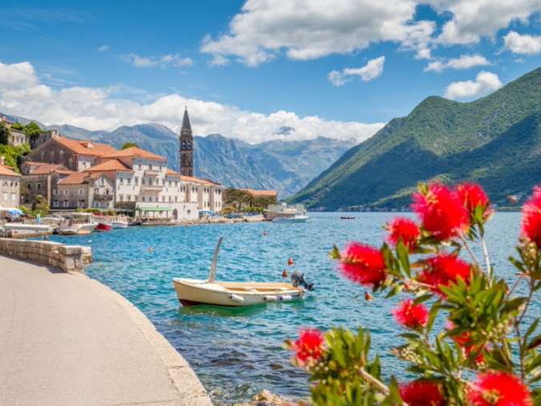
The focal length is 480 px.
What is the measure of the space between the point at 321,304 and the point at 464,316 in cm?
1801

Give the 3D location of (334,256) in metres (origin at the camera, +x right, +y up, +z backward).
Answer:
(0.35, -0.30, -2.64)

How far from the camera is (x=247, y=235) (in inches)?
2872

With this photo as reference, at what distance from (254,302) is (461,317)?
1716 cm

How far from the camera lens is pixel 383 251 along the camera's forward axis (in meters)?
2.62

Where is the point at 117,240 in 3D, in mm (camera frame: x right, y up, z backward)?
(-18127, -4390, -56702)

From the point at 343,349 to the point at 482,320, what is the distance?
2.30 ft

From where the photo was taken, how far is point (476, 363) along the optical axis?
116 inches

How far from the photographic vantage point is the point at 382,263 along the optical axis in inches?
103

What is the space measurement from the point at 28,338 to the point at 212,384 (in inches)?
149

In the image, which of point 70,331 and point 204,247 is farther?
point 204,247

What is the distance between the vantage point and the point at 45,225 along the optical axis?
61.3m

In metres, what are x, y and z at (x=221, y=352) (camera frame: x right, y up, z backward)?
(-1.30, -3.98, -12.77)

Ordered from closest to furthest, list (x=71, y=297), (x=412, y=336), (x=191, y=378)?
(x=412, y=336), (x=191, y=378), (x=71, y=297)

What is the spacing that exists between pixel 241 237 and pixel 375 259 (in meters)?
65.0

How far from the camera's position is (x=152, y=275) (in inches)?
1104

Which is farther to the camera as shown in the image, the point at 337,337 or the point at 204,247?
the point at 204,247

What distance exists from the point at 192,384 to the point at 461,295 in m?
5.17

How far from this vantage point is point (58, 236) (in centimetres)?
6065

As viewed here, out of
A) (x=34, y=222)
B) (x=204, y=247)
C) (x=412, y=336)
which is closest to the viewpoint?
(x=412, y=336)

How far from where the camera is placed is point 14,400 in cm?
589

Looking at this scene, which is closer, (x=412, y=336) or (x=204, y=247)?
(x=412, y=336)

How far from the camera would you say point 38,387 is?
635 cm
